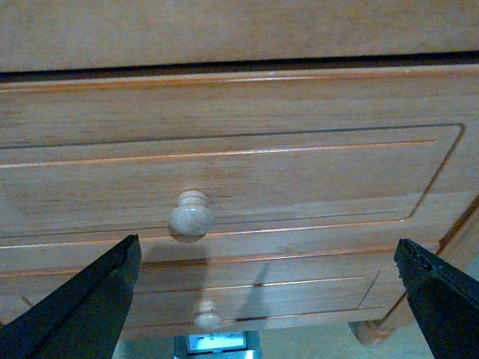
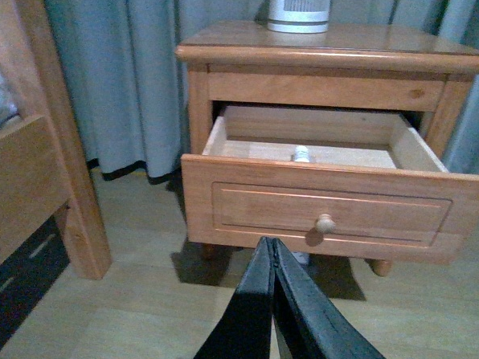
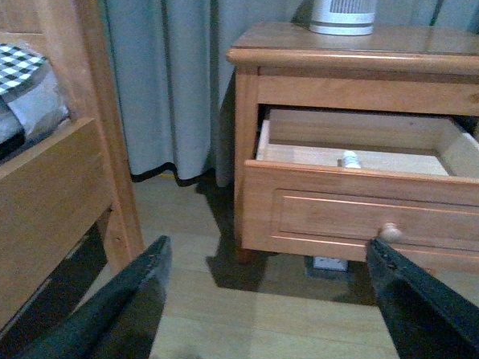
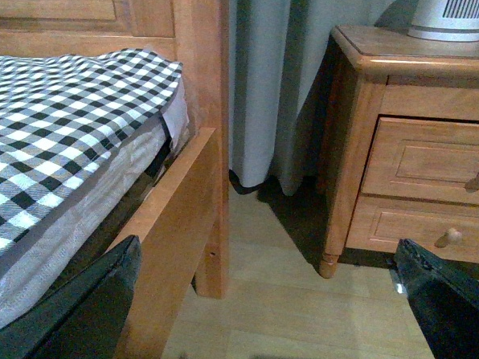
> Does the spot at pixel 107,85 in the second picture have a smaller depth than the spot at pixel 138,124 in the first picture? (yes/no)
No.
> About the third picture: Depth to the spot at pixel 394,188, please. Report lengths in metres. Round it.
0.37
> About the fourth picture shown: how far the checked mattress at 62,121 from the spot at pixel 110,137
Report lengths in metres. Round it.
0.04
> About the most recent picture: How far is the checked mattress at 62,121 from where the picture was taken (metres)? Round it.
0.25
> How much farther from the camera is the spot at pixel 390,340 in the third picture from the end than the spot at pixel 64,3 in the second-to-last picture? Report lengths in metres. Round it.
0.22
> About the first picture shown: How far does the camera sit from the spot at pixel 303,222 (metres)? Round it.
0.20
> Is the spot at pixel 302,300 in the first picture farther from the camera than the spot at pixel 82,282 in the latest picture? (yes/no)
Yes.
